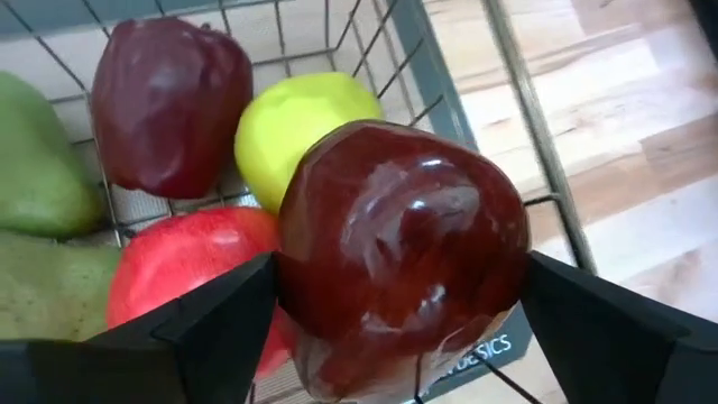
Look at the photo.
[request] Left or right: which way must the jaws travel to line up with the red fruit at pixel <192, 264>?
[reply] The red fruit at pixel <192, 264>? left.
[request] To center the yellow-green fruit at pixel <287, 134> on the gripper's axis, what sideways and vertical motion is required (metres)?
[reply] Aligning the claw with the yellow-green fruit at pixel <287, 134> in the gripper's own frame takes 0.041 m to the left and 0.032 m up.
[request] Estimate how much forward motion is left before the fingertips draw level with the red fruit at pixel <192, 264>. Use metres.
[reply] The red fruit at pixel <192, 264> is 0.017 m ahead.
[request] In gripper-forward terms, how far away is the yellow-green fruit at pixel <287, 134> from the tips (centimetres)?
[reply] Roughly 5.3 cm.
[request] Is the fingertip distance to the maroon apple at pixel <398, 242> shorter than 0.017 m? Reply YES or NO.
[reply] NO.
